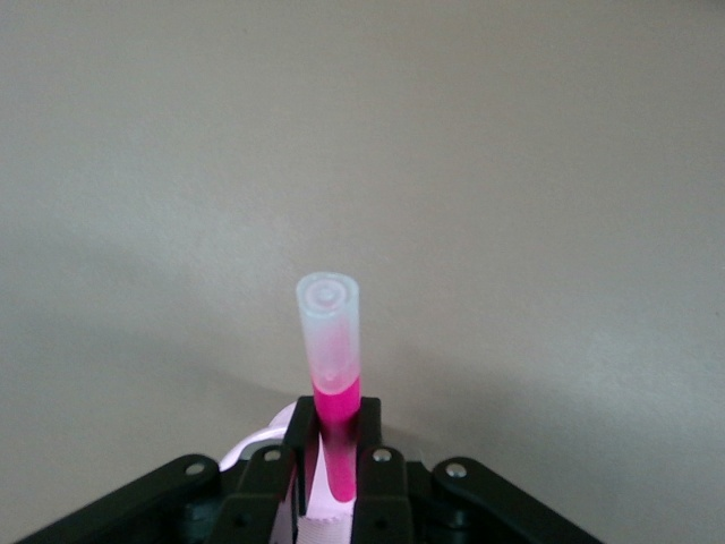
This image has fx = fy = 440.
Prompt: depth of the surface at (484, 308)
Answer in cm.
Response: The surface at (484, 308) sits about 30.5cm away.

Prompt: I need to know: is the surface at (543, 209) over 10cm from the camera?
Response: yes

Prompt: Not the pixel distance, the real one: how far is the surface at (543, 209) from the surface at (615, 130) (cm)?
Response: Just about 8.1cm.

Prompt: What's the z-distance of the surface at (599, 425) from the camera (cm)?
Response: Looks like 29.6cm.

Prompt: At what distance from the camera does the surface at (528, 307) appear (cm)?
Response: That's 30.5cm.

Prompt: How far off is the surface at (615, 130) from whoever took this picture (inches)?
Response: Its depth is about 12.5in.

